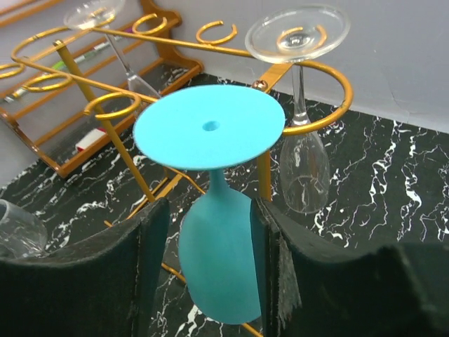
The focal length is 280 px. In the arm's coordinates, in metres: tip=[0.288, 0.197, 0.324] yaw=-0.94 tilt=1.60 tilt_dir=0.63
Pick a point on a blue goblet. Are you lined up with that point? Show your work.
Blue goblet: pixel (205, 128)
Where the gripper would land if lowered straight down: (210, 202)
Gap right in the image ≈ 0.005 m
Gap up in the image ≈ 0.024 m
Image right, in the arm's axes = (cos(yaw), sin(yaw)) = (cos(-0.94), sin(-0.94)) = (0.590, -0.808)
Image up, in the arm's axes = (-sin(yaw), cos(yaw)) = (0.808, 0.590)
Move = gap right × image right + gap up × image up = 0.005 × (0.590, -0.808) + 0.024 × (0.808, 0.590) = (0.022, 0.010) m
Target = tip + move = (0.288, 0.197) + (0.022, 0.010) = (0.310, 0.207) m
Distance to move = √(0.022² + 0.010²) = 0.024 m
Lined up (within 0.02 m)? 0.024 ≥ 0.02, so no
